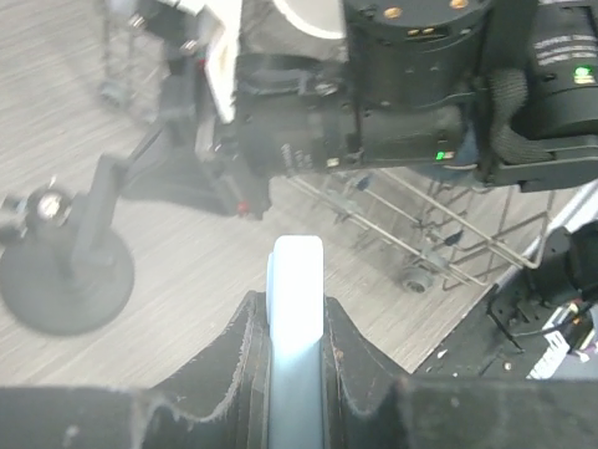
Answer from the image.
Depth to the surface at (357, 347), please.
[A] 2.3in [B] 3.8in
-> B
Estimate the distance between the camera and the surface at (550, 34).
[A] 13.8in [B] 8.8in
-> B
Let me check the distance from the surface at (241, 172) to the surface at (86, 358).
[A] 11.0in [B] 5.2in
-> A
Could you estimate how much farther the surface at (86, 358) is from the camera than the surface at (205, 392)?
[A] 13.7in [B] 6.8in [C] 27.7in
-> A
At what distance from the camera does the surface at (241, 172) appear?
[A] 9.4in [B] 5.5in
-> A
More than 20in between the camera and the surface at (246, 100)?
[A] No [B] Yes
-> A
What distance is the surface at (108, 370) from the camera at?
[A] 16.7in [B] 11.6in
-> A
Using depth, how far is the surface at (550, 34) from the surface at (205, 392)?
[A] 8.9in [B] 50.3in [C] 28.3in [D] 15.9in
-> A
